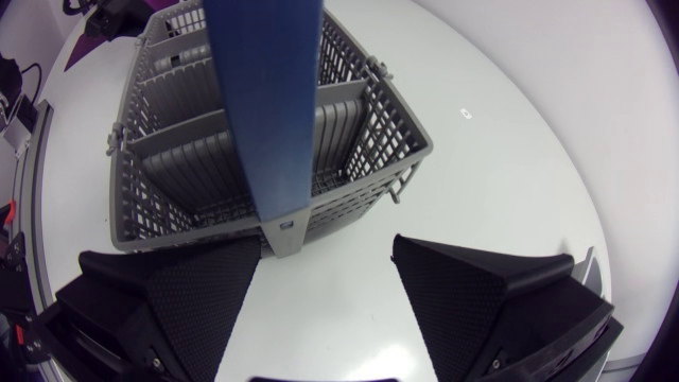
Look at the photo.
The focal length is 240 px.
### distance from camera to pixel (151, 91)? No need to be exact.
12 centimetres

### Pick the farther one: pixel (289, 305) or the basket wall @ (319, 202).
pixel (289, 305)

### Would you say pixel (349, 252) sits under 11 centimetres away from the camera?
nope

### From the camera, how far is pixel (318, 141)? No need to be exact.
16 centimetres

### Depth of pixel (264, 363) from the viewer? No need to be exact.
14 centimetres

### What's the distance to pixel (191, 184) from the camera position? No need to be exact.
14 centimetres

